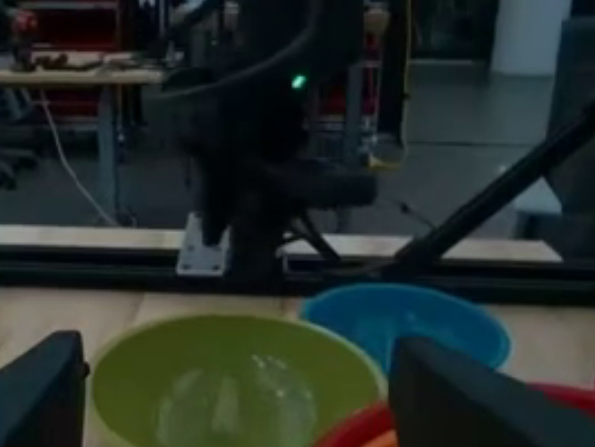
Let me know the depth of pixel <63, 207>.
A: 598 mm
B: 3225 mm
C: 1049 mm
D: 1839 mm
B: 3225 mm
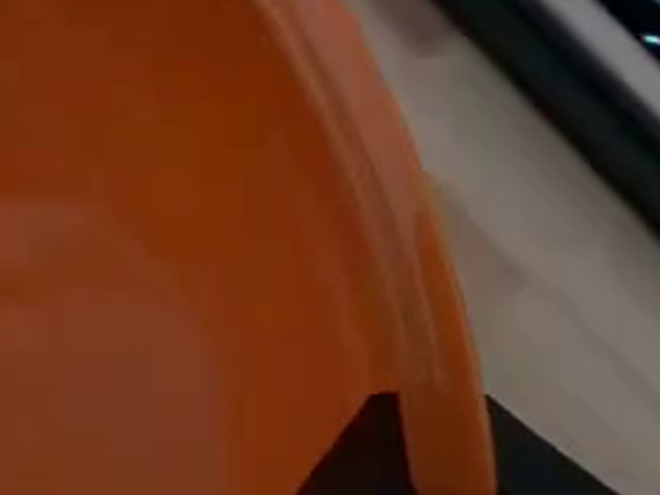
Let me know the depth of pixel <88, 404>.
A: 156 mm
B: 75 mm
A: 156 mm
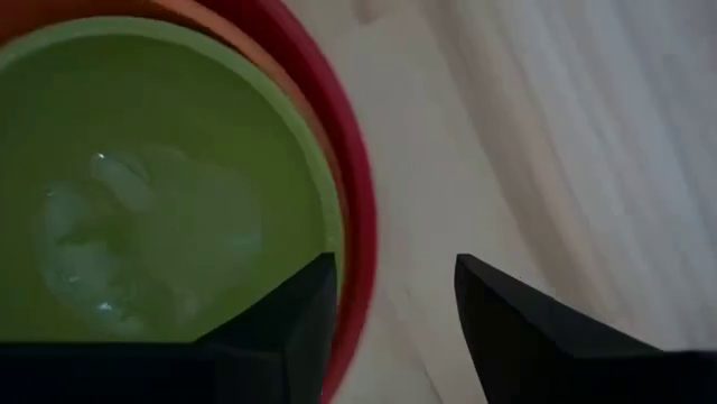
Let me know the depth of pixel <508, 135>.
A: 384 mm
B: 266 mm
B: 266 mm
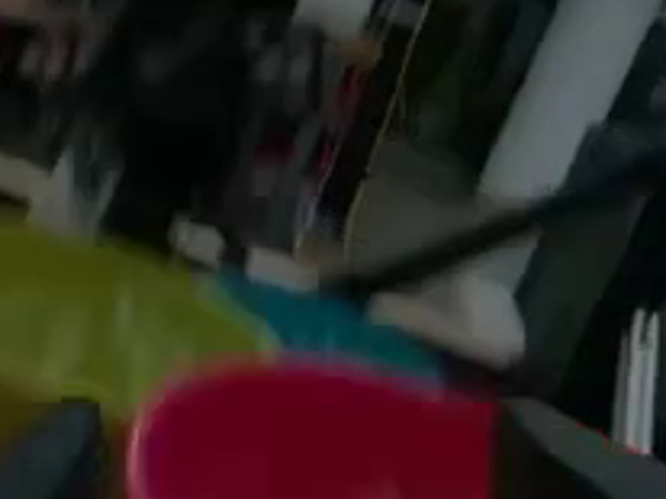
Let me know the depth of pixel <333, 62>.
A: 12634 mm
B: 6048 mm
C: 26391 mm
D: 2895 mm
D: 2895 mm
